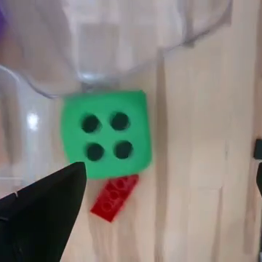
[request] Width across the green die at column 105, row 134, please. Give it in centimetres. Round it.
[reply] 8 cm.
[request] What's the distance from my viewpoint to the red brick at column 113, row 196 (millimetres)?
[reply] 280 mm.
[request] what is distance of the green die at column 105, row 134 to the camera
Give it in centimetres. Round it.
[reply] 21 cm.
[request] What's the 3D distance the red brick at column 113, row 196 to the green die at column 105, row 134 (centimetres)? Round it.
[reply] 10 cm.
